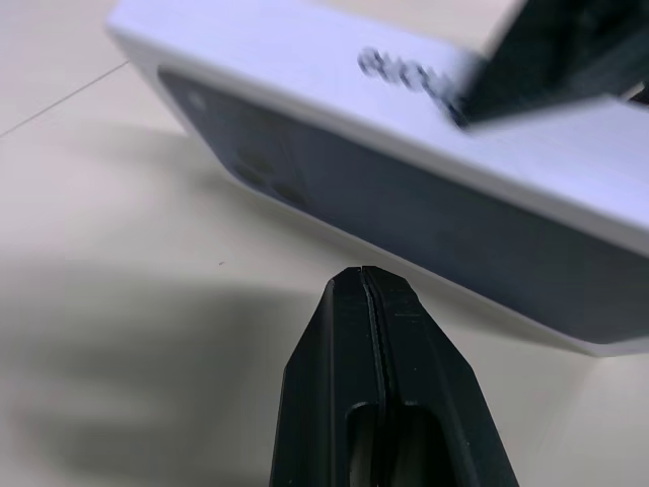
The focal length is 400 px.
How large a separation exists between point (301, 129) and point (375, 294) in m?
0.048

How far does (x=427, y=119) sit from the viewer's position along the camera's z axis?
0.282 feet

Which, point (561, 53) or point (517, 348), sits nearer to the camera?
point (561, 53)

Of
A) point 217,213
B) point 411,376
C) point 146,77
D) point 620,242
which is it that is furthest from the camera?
point 217,213

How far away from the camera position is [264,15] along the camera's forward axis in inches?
3.88

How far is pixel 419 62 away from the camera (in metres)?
0.090

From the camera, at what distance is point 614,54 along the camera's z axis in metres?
0.074

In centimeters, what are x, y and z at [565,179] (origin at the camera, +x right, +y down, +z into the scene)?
(4.8, -1.3, 7.9)

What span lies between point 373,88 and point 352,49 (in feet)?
0.040

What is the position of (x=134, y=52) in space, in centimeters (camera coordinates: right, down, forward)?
(-5.2, -5.3, 10.9)

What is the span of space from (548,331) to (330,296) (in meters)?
0.105

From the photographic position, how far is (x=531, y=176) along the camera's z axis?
0.080m

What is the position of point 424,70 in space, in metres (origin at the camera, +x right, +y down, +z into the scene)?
(0.023, -0.039, 0.089)

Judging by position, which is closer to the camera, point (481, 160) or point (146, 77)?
point (481, 160)

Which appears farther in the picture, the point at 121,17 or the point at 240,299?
the point at 240,299

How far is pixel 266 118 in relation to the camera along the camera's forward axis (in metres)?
0.105

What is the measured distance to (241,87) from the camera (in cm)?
9.8

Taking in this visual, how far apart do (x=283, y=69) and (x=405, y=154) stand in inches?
1.37

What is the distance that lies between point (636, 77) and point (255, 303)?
11.9cm

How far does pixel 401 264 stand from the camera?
5.97 inches

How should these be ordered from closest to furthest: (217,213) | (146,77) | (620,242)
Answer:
(620,242) < (146,77) < (217,213)

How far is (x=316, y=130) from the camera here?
98 mm
